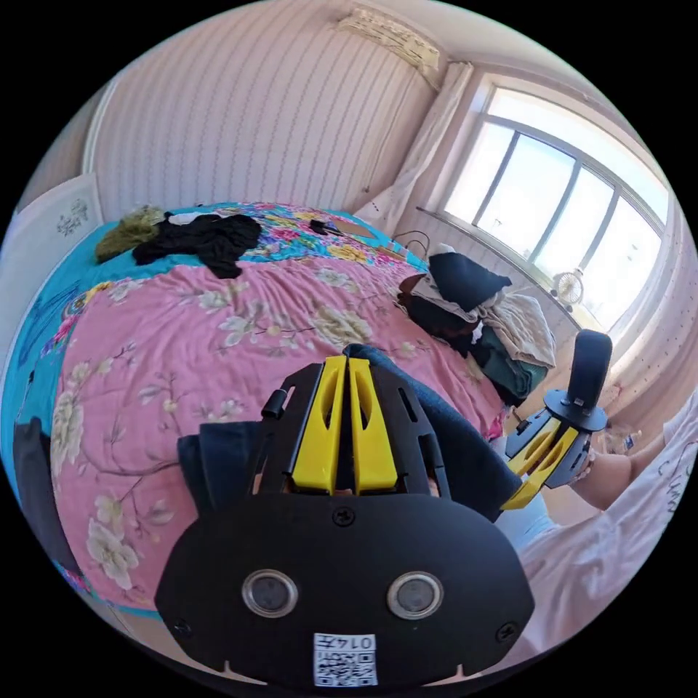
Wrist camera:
Measured from the camera, pixel (309, 221) is 49 inches away.
Looking at pixel (500, 321) and pixel (413, 263), what sits nearer the lens is pixel (500, 321).
The estimated depth of pixel (444, 324) from the camera is 27 inches.
